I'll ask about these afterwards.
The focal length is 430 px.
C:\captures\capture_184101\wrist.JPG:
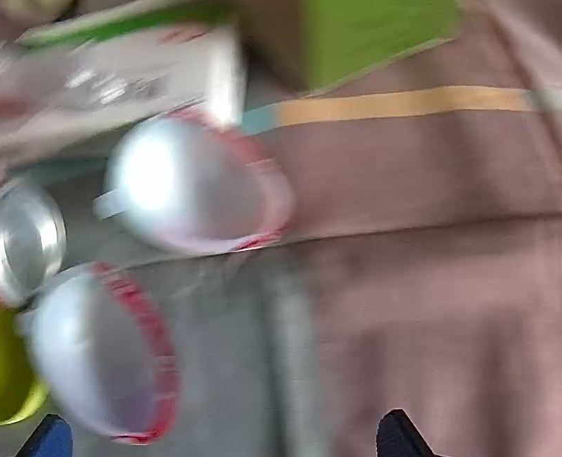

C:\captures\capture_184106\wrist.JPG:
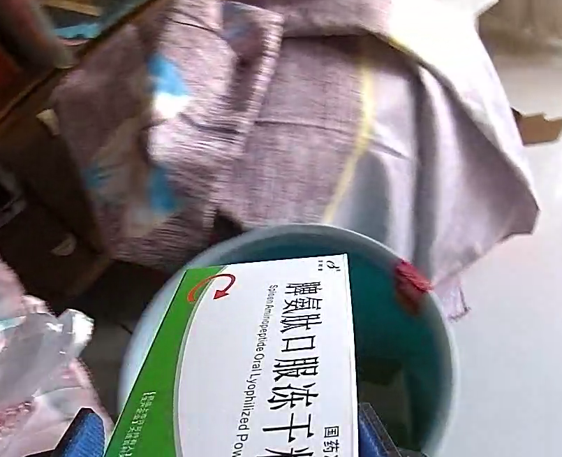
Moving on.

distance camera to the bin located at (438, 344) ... 251 mm.
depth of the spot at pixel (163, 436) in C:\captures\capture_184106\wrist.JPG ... 99 mm.
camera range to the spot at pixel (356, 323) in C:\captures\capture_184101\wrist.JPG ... 163 mm.
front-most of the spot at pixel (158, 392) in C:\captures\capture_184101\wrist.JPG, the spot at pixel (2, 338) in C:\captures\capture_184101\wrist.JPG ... The spot at pixel (158, 392) in C:\captures\capture_184101\wrist.JPG.
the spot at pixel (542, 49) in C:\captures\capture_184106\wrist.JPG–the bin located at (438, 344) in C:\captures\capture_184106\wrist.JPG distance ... 1271 mm.
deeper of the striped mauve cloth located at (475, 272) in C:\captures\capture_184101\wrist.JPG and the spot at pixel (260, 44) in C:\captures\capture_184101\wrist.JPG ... The spot at pixel (260, 44) in C:\captures\capture_184101\wrist.JPG.
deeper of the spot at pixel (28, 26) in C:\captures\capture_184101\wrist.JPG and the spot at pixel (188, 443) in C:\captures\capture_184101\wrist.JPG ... The spot at pixel (28, 26) in C:\captures\capture_184101\wrist.JPG.
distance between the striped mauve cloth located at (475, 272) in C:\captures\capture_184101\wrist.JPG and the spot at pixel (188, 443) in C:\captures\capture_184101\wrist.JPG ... 135 mm.
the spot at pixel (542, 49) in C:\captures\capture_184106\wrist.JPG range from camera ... 1071 mm.
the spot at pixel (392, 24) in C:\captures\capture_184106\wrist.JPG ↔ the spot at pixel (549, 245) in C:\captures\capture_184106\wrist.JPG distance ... 596 mm.
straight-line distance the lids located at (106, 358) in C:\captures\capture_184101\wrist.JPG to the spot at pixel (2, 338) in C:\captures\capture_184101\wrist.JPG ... 61 mm.
